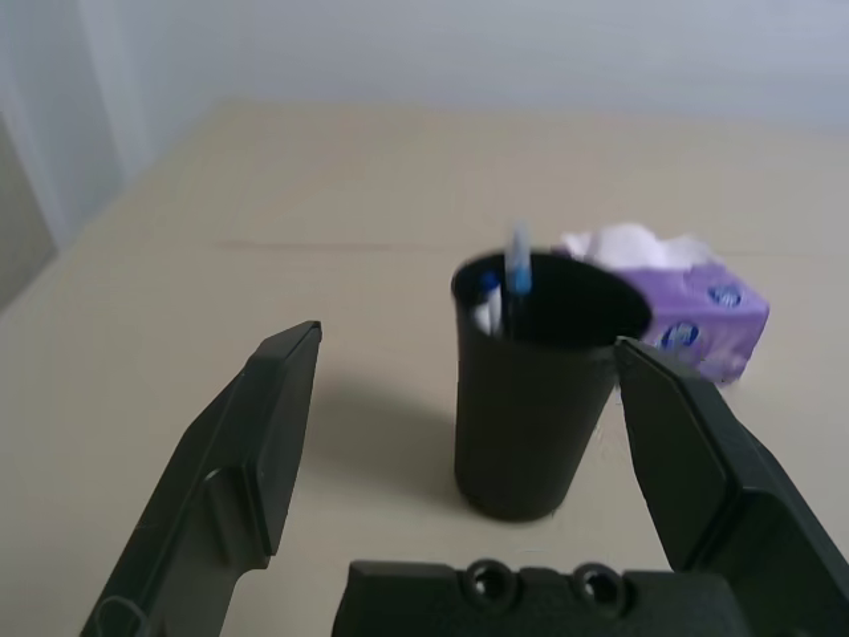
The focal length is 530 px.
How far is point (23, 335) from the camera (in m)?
0.38
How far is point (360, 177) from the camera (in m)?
0.67
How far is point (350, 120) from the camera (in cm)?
91.1
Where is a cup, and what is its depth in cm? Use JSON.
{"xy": [532, 386], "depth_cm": 19.5}
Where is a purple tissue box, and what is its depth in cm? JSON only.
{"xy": [690, 319], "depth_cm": 31.8}
